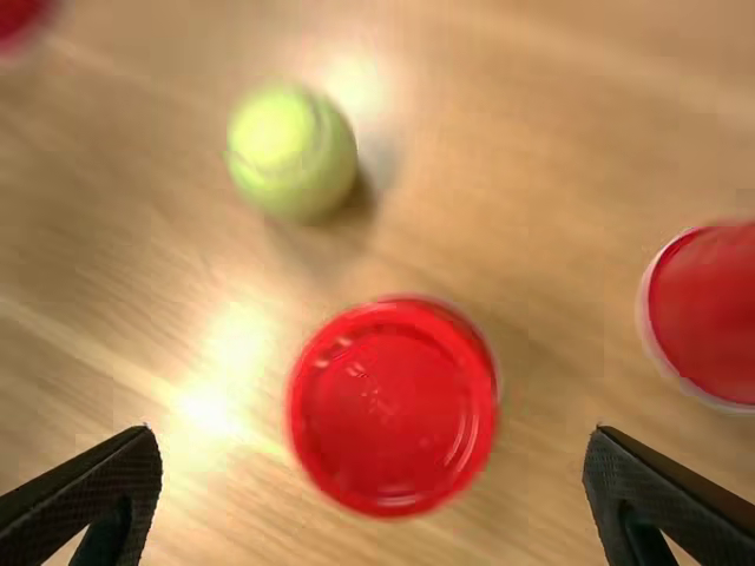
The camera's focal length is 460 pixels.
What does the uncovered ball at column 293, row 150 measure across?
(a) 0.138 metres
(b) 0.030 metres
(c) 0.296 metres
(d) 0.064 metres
(d)
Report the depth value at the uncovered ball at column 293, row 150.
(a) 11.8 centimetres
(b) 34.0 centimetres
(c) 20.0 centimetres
(c)
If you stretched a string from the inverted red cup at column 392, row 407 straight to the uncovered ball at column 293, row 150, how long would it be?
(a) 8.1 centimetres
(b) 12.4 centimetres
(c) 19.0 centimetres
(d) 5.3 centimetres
(b)
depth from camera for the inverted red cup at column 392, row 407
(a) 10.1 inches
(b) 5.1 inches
(b)
